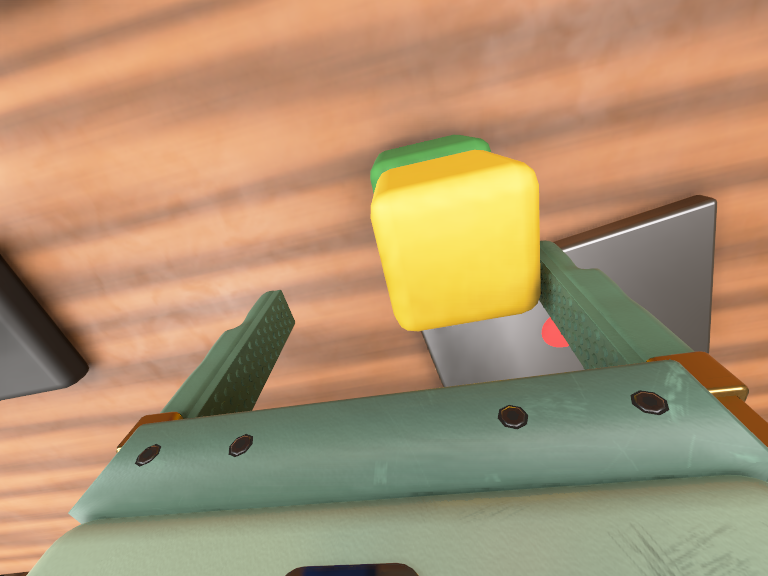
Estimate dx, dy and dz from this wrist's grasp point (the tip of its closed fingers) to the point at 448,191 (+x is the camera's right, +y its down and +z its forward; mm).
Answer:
(12, -29, -51)

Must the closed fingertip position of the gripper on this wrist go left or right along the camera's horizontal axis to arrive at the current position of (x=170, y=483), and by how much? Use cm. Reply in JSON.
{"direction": "left", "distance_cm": 4.6}

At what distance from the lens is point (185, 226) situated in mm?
256

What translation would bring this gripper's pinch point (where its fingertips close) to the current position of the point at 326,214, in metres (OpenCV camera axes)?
(-0.051, -0.054, 0.096)

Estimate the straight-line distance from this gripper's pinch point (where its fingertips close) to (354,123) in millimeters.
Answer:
132

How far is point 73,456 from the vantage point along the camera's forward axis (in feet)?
1.250

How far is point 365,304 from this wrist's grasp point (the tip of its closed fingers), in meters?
0.133

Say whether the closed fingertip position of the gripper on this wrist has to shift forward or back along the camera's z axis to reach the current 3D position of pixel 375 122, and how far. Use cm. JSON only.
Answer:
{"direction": "forward", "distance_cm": 6.8}

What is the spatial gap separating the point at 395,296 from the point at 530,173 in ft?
0.191

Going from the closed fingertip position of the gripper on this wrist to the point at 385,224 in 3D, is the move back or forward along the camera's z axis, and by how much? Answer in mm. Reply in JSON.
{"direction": "back", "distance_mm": 46}

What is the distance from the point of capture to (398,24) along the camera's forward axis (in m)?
0.197

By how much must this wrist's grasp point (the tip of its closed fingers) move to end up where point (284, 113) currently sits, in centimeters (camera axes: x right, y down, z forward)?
(-7.4, -11.5, 6.7)

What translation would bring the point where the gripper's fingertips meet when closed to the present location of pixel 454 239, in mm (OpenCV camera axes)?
(15, -15, -46)

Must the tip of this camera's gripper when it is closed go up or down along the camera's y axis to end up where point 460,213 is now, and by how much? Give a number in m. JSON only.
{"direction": "up", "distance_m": 0.022}

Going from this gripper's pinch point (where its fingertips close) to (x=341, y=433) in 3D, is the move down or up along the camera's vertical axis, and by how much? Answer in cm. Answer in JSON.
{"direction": "down", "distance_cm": 2.7}

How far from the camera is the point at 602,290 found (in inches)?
3.90

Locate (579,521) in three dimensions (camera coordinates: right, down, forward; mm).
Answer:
(24, 28, 40)

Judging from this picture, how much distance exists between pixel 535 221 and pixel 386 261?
50 millimetres

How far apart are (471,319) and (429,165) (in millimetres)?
65

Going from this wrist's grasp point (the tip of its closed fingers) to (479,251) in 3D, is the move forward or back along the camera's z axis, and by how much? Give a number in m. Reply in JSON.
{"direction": "back", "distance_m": 0.044}
